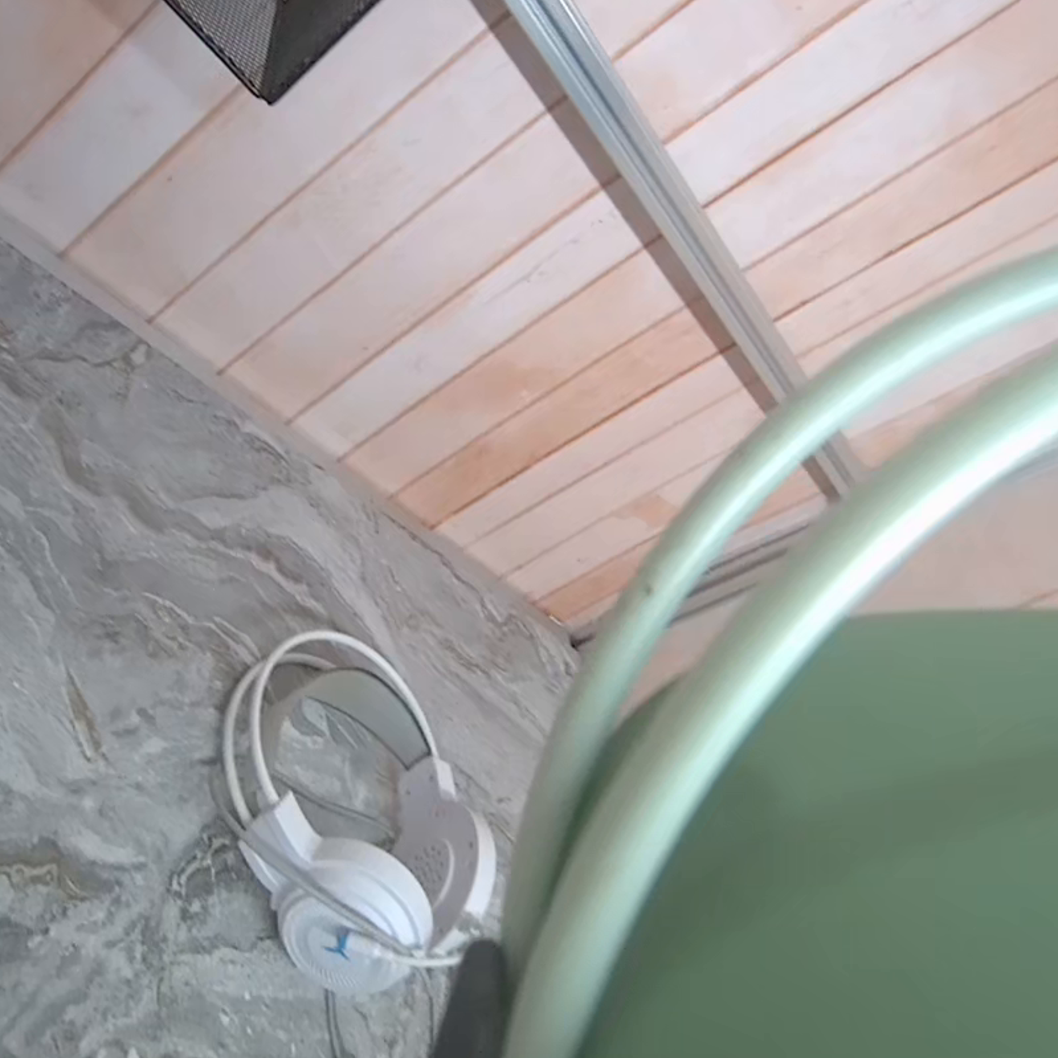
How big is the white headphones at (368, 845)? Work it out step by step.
True span ≈ 23.5 cm
Opposite edges: (279, 645), (421, 965)
Span in pixels = √((421 − 279)² + (965 − 645)²) = 350 px
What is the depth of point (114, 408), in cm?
62.6
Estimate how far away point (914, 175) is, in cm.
70.4
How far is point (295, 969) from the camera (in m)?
0.564
